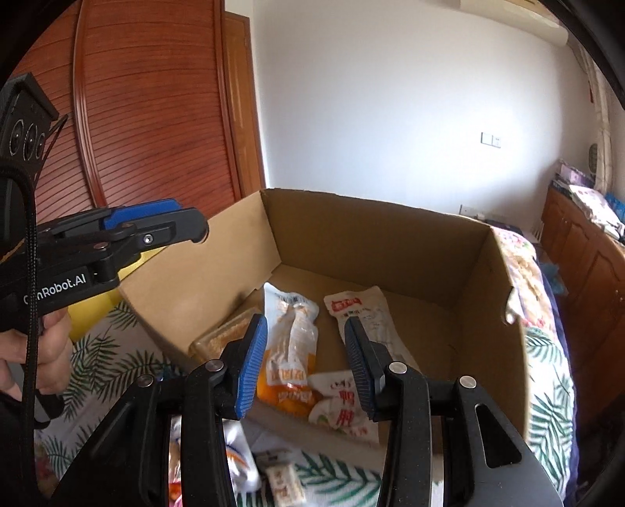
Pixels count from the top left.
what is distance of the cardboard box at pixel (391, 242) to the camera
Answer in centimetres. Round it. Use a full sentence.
The z-distance from the camera to the cardboard box at pixel (391, 242) is 27 cm.
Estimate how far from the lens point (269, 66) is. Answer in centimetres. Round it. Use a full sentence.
The camera is separated from point (269, 66) by 156 cm.
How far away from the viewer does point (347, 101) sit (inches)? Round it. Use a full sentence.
Point (347, 101) is at a depth of 60 in.
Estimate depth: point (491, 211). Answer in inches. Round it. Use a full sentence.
Seen from the camera, point (491, 211) lies at a depth of 57 in.
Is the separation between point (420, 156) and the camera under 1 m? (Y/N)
N
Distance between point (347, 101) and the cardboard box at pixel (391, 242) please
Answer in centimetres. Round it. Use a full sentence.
distance from point (347, 101) to the cardboard box at pixel (391, 242) is roughly 173 cm
